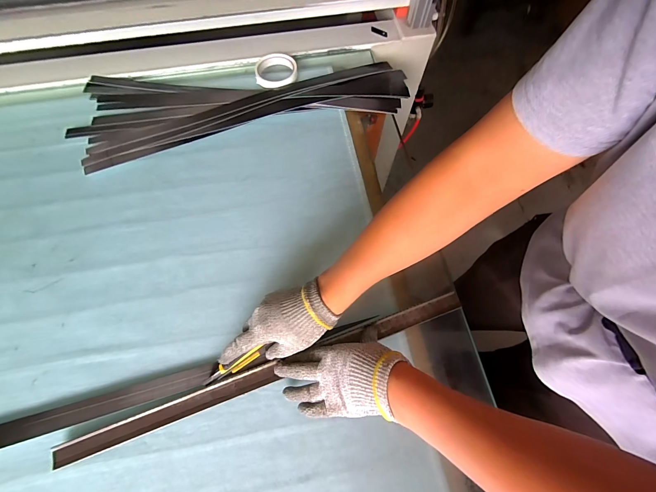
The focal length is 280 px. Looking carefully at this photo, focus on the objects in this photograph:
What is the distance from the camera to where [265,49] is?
2.127 ft

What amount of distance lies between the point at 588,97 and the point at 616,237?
3.84 inches

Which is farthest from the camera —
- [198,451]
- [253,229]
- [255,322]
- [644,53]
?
[253,229]

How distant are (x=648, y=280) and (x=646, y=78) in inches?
4.88

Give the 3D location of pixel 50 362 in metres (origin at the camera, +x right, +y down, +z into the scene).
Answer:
(-0.411, 0.172, 0.422)

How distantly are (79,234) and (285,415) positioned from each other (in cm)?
47.0

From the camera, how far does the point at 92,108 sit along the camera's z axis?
1.984 ft

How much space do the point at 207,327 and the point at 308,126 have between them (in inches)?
16.76

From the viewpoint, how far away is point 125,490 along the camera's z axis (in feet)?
1.19

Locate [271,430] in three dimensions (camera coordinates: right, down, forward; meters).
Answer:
(-0.078, 0.251, 0.388)

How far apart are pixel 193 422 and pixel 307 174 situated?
1.431ft

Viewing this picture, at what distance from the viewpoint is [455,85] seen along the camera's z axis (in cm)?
185.6

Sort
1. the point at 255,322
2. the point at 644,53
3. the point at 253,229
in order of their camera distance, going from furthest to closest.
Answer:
1. the point at 253,229
2. the point at 255,322
3. the point at 644,53

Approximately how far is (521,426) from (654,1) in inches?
11.21

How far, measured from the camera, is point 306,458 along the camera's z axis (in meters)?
0.37

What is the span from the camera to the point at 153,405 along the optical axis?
1.274 ft

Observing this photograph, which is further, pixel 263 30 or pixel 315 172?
pixel 263 30

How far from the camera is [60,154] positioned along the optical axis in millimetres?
567

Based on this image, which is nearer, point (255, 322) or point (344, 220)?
point (255, 322)

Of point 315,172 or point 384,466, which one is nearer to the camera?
point 384,466

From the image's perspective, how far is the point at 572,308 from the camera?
34.1cm

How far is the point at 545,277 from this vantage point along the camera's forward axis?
374mm

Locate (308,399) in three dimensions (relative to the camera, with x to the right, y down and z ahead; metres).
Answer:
(-0.025, 0.193, 0.359)
